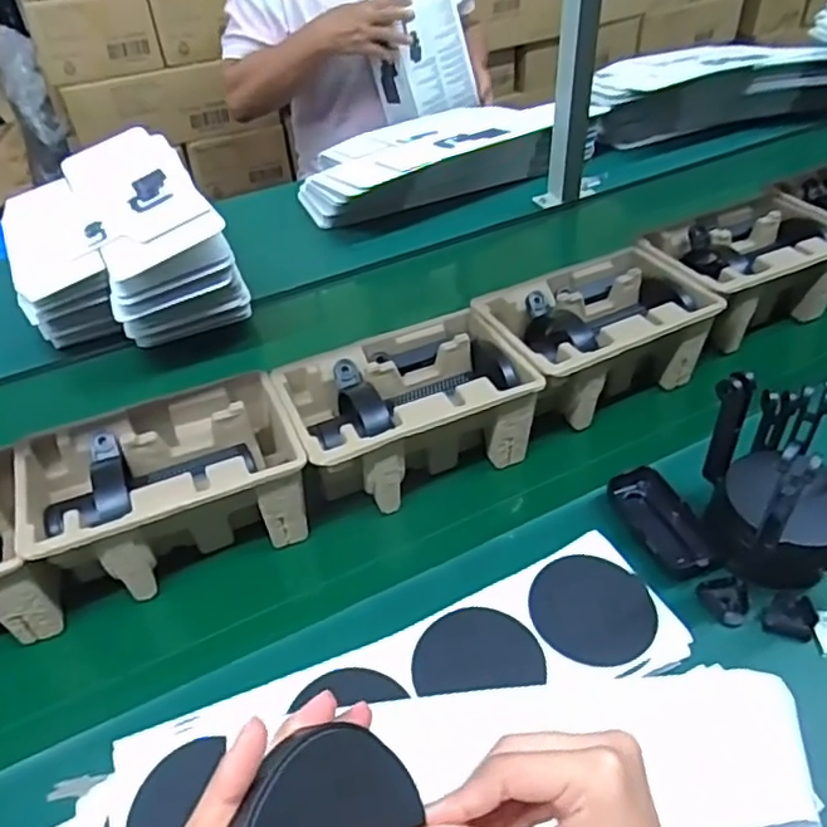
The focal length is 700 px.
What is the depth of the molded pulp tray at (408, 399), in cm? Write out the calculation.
Opposite edges: (307, 461), (536, 369)
True size ≈ 23.9 cm
Size in the image = √((536 − 307)² + (461 − 369)²) = 247 px
Depth = focal length × true size ÷ size in the image = 700 × 23.9 ÷ 247 = 67.7 cm
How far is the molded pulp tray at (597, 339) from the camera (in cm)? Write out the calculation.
Opposite edges: (471, 304), (724, 309)
True size ≈ 27.0 cm
Size in the image = √((724 − 471)² + (309 − 304)²) = 253 px
Depth = focal length × true size ÷ size in the image = 700 × 27.0 ÷ 253 = 74.7 cm
